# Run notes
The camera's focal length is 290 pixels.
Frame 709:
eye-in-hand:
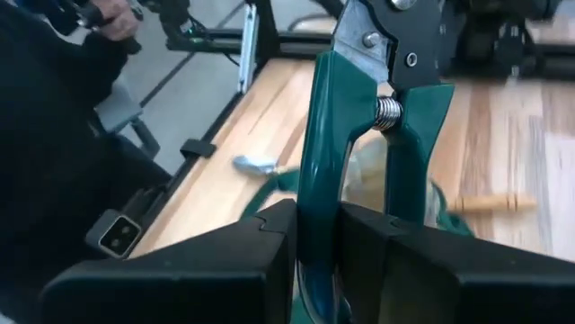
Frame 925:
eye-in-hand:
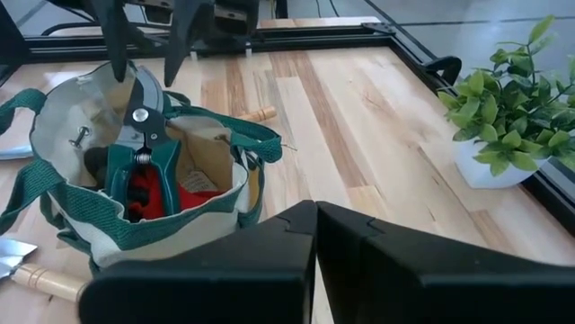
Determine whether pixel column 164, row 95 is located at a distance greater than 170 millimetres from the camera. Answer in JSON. {"estimate": true}
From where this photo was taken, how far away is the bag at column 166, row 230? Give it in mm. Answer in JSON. {"estimate_mm": 153}
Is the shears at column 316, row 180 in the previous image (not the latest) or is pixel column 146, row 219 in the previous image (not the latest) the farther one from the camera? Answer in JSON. {"estimate": "pixel column 146, row 219 in the previous image (not the latest)"}
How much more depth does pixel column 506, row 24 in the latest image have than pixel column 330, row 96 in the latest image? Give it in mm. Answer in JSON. {"estimate_mm": 2891}
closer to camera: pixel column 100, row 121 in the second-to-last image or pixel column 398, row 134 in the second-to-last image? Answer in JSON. {"estimate": "pixel column 398, row 134 in the second-to-last image"}
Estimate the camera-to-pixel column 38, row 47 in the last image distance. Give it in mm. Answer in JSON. {"estimate_mm": 552}
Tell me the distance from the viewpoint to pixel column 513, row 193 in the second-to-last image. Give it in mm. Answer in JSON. {"estimate_mm": 332}
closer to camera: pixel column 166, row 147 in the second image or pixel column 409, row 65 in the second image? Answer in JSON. {"estimate": "pixel column 166, row 147 in the second image"}
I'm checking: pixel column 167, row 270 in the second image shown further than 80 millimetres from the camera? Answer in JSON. {"estimate": false}
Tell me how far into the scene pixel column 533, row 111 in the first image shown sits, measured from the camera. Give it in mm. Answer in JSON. {"estimate_mm": 397}
